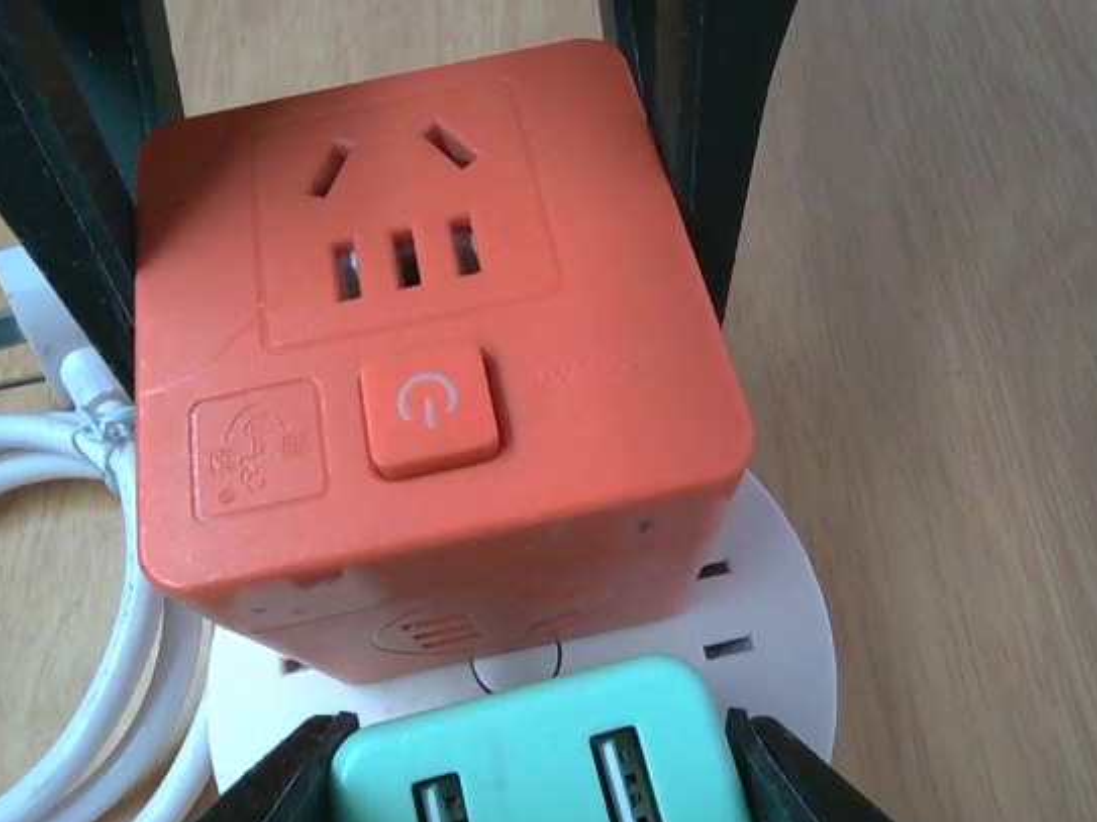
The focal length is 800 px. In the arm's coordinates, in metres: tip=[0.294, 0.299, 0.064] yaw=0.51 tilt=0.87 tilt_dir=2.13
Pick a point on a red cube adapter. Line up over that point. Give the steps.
Red cube adapter: pixel (445, 433)
Spot straight below the gripper: (540, 760)
Error right in the image ~ -0.006 m
Error up in the image ~ 0.025 m
Image right, in the arm's axes = (cos(yaw), sin(yaw)) = (cos(0.51), sin(0.51)) = (0.873, 0.488)
Image up, in the arm's axes = (-sin(yaw), cos(yaw)) = (-0.488, 0.873)
Move = error right * image right + error up * image up = -0.006 * (0.873, 0.488) + 0.025 * (-0.488, 0.873) = (-0.017, 0.019) m
Target = tip + move = (0.294, 0.299) + (-0.017, 0.019) = (0.277, 0.318) m
Length of the move = sqrt((-0.017)**2 + 0.019**2) = 0.025 m
Lined up before the move (within 0.02 m)? 0.025 >= 0.02, so no
